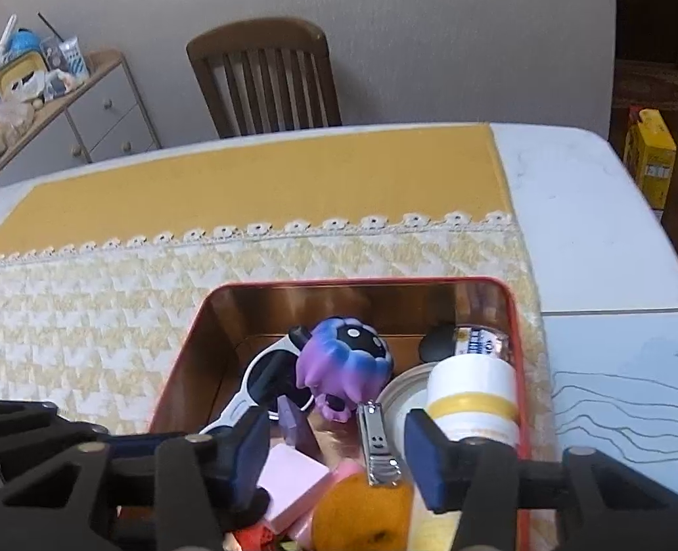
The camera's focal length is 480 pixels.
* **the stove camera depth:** not in view
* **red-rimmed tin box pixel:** (185, 359)
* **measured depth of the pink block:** 23 cm
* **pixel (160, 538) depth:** 6 cm
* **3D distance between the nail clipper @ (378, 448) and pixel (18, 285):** 47 cm
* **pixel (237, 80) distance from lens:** 119 cm
